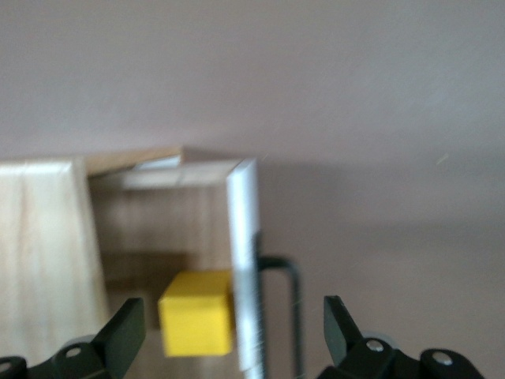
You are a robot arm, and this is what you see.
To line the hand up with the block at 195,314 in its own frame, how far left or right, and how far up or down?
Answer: The alignment correction needed for the block at 195,314 in the gripper's own frame is 1.4 in to the left and 1.8 in down.
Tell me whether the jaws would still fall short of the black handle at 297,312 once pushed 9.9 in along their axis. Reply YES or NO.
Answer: NO.
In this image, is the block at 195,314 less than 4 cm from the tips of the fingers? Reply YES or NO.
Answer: NO.
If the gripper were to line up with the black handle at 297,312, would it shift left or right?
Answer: From what I can see, right.
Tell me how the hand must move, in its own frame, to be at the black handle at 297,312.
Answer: Shift 2.0 in to the right, 2.5 in down and 4.1 in forward.
